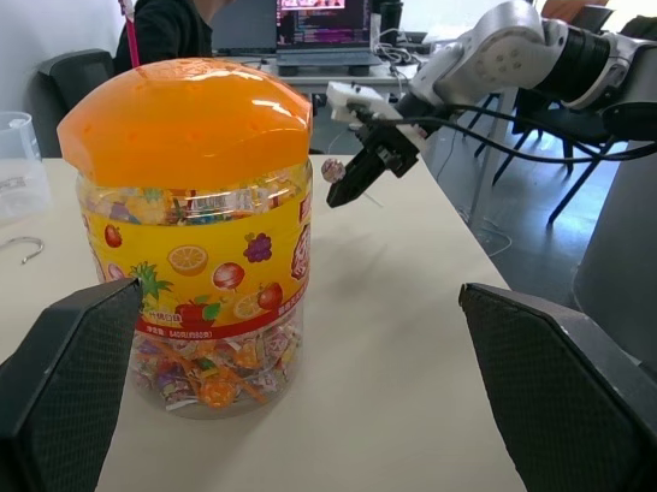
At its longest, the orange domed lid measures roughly 139 millimeters.
